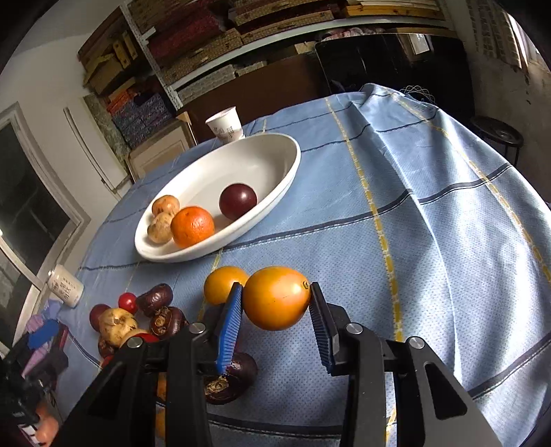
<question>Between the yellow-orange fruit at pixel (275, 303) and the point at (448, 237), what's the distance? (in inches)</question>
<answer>They're about 5.5 in apart.</answer>
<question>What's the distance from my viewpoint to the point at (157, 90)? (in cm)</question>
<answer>It's about 118.7 cm away.</answer>
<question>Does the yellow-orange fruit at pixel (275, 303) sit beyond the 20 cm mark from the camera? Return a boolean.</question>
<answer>False</answer>
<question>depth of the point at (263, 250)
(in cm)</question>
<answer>Its depth is about 19.8 cm.</answer>
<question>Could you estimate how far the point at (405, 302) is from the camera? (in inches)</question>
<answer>Approximately 4.2 in.</answer>
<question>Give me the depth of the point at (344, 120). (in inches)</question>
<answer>That's 13.9 in.</answer>
